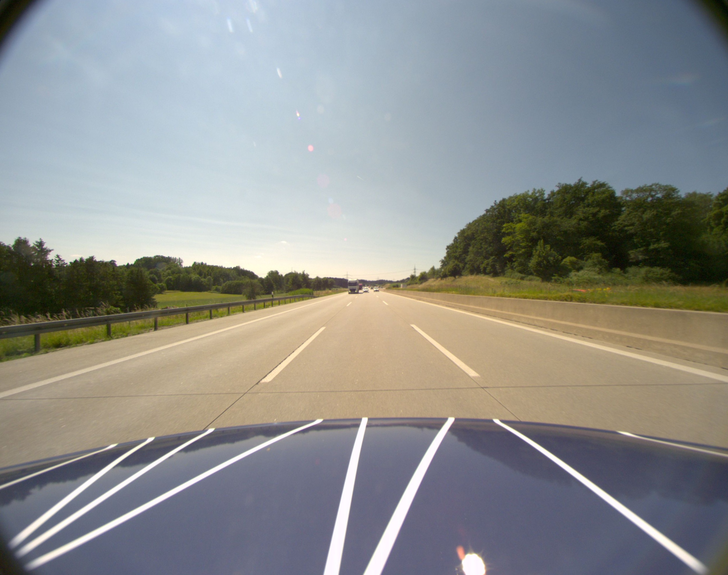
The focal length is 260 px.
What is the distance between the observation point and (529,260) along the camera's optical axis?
7608 cm

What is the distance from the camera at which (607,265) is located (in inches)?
2380

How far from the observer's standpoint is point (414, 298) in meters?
31.3

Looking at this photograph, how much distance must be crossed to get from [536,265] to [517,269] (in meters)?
14.2

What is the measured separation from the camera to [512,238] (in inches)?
3043

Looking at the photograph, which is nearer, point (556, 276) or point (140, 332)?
point (140, 332)

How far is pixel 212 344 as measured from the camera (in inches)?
314

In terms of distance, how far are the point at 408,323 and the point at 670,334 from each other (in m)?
7.43

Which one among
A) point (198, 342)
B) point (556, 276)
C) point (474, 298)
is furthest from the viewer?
point (556, 276)

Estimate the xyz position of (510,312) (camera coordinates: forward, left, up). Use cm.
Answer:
(1083, -614, -96)

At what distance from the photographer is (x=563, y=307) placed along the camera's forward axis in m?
7.95

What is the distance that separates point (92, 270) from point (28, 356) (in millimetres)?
85486

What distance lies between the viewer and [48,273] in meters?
55.5

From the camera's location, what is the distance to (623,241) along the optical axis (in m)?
68.5

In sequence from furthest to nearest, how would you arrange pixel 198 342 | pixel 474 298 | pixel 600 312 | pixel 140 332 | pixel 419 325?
pixel 474 298, pixel 140 332, pixel 419 325, pixel 198 342, pixel 600 312

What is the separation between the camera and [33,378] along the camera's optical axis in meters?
5.30

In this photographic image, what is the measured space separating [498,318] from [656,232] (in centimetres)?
8443

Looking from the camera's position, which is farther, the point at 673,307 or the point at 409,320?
the point at 409,320

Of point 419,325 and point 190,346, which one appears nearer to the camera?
point 190,346

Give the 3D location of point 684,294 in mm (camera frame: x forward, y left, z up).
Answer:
(6472, -8080, -100)

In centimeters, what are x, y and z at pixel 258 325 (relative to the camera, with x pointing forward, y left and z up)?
(1218, 509, -168)

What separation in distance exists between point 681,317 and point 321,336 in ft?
28.9

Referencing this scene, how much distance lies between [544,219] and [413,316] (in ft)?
253
